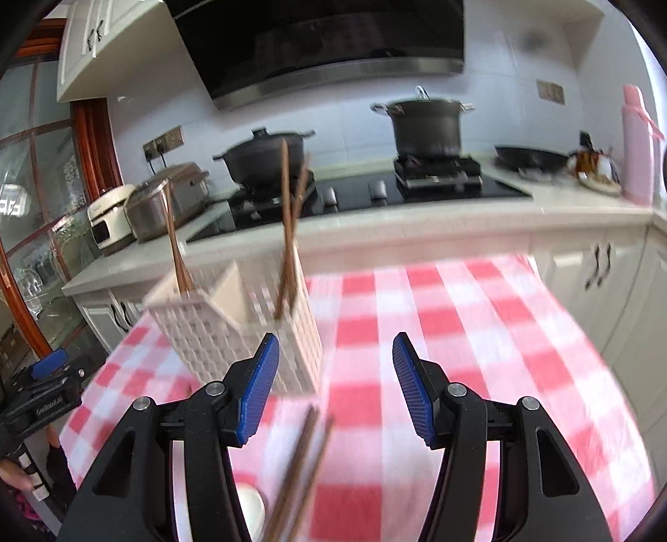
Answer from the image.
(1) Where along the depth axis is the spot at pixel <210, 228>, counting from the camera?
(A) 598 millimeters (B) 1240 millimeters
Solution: A
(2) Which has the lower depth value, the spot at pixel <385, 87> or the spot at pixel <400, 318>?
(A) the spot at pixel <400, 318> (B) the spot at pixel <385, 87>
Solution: A
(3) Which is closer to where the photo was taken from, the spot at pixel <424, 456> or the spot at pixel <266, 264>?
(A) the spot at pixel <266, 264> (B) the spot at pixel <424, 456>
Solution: B
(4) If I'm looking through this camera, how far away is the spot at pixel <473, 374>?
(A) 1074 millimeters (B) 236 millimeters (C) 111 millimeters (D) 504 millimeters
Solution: B
